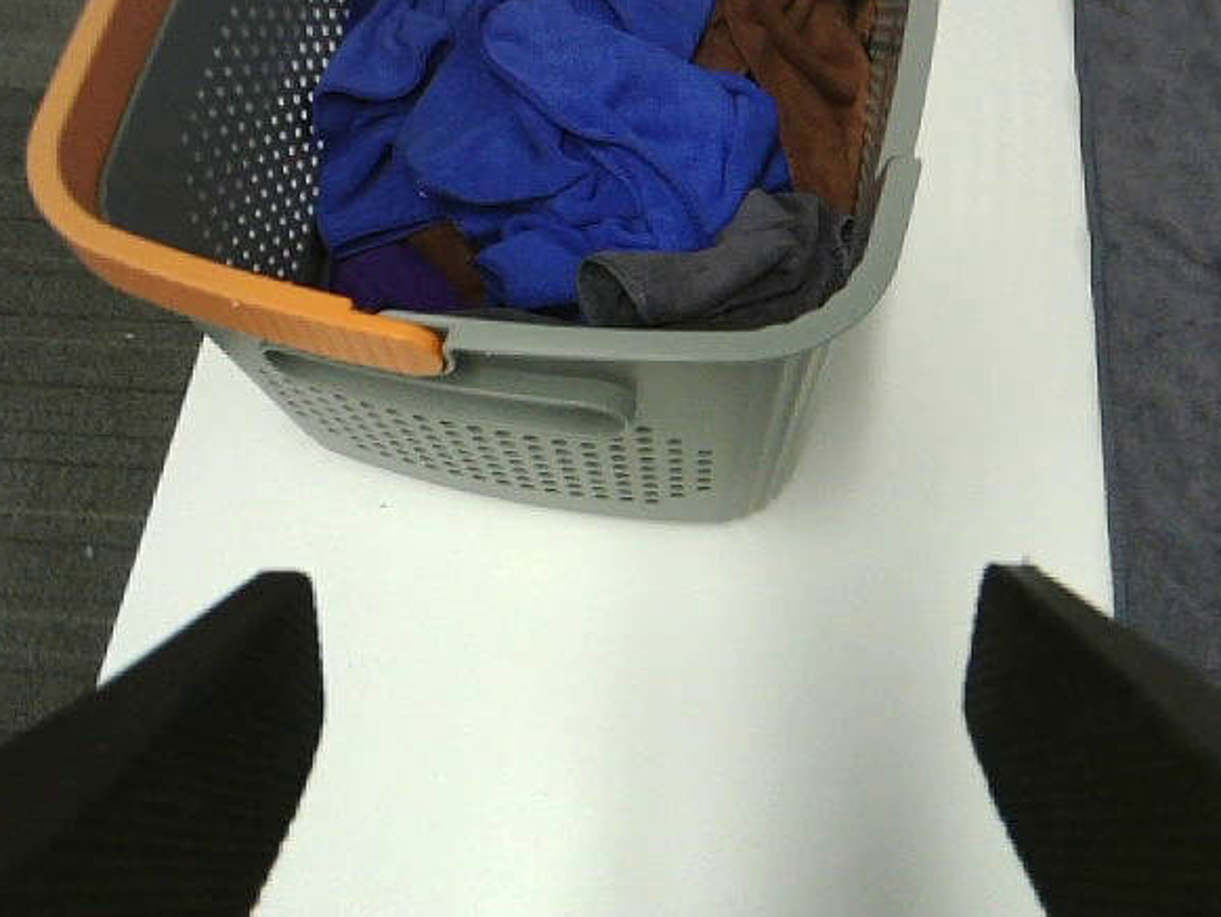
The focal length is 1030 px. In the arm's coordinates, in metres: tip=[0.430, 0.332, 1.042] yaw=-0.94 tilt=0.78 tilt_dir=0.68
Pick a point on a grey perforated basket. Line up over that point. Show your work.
Grey perforated basket: at (609, 420)
Going straight down, the gripper lands at: (663, 771)
Error right in the picture ≈ -0.016 m
Error up in the picture ≈ 0.100 m
Picture right, in the arm's axes = (cos(yaw), sin(yaw)) = (cos(-0.94), sin(-0.94)) = (0.590, -0.808)
Picture up, in the arm's axes = (-sin(yaw), cos(yaw)) = (0.808, 0.590)
Move = error right × picture right + error up × picture up = -0.016 × (0.590, -0.808) + 0.100 × (0.808, 0.590) = (0.071, 0.072) m
Goal = tip + move = (0.430, 0.332) + (0.071, 0.072) = (0.501, 0.404) m
Length of the move = √(0.071² + 0.072²) = 0.101 m
Lined up before the move (within 0.02 m)? 0.101 ≥ 0.02, so no
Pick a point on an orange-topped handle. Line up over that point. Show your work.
Orange-topped handle: at (110, 47)
Going straight down, the gripper lands at: (663, 771)
Error right in the picture ≈ -0.176 m
Error up in the picture ≈ 0.210 m
Picture right, in the arm's axes = (cos(yaw), sin(yaw)) = (cos(-0.94), sin(-0.94)) = (0.590, -0.808)
Picture up, in the arm's axes = (-sin(yaw), cos(yaw)) = (0.808, 0.590)
Move = error right × picture right + error up × picture up = -0.176 × (0.590, -0.808) + 0.210 × (0.808, 0.590) = (0.066, 0.266) m
Goal = tip + move = (0.430, 0.332) + (0.066, 0.266) = (0.496, 0.598) m
Length of the move = √(0.066² + 0.266²) = 0.274 m
Lined up before the move (within 0.02 m)? 0.274 ≥ 0.02, so no
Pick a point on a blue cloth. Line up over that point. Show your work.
Blue cloth: at (515, 95)
Going straight down, the gripper lands at: (663, 771)
Error right in the picture ≈ -0.064 m
Error up in the picture ≈ 0.273 m
Picture right, in the arm's axes = (cos(yaw), sin(yaw)) = (cos(-0.94), sin(-0.94)) = (0.590, -0.808)
Picture up, in the arm's axes = (-sin(yaw), cos(yaw)) = (0.808, 0.590)
Move = error right × picture right + error up × picture up = -0.064 × (0.590, -0.808) + 0.273 × (0.808, 0.590) = (0.183, 0.213) m
Goal = tip + move = (0.430, 0.332) + (0.183, 0.213) = (0.613, 0.545) m
Length of the move = √(0.183² + 0.213²) = 0.281 m
Lined up before the move (within 0.02 m)? 0.281 ≥ 0.02, so no
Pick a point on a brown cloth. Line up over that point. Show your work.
Brown cloth: at (796, 11)
Going straight down, the gripper lands at: (663, 771)
Error right in the picture ≈ 0.066 m
Error up in the picture ≈ 0.345 m
Picture right, in the arm's axes = (cos(yaw), sin(yaw)) = (cos(-0.94), sin(-0.94)) = (0.590, -0.808)
Picture up, in the arm's axes = (-sin(yaw), cos(yaw)) = (0.808, 0.590)
Move = error right × picture right + error up × picture up = 0.066 × (0.590, -0.808) + 0.345 × (0.808, 0.590) = (0.318, 0.150) m
Goal = tip + move = (0.430, 0.332) + (0.318, 0.150) = (0.748, 0.482) m
Length of the move = √(0.318² + 0.150²) = 0.352 m
Lined up before the move (within 0.02 m)? 0.352 ≥ 0.02, so no
